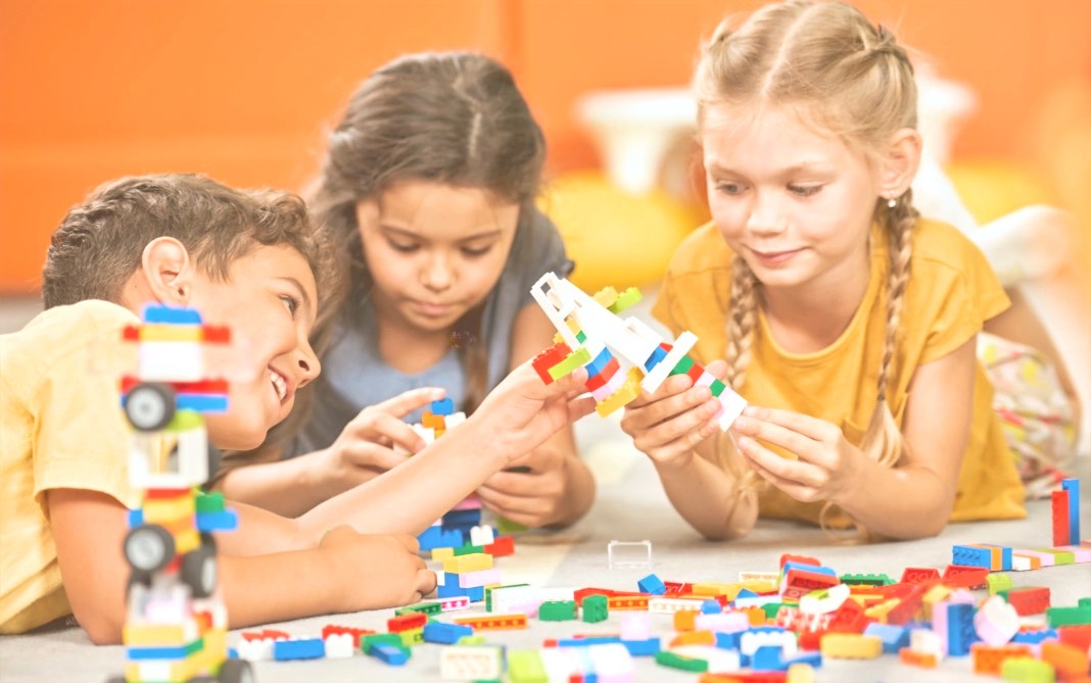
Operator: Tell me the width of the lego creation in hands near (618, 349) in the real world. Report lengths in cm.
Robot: Approximately 7.8 cm
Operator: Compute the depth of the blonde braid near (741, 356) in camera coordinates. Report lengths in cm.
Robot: Approximately 154.0 cm
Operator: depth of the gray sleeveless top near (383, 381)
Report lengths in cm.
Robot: Approximately 167.0 cm
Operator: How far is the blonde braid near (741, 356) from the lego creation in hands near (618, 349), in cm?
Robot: Approximately 27.6 cm
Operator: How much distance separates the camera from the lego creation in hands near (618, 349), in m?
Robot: Approximately 1.283 m
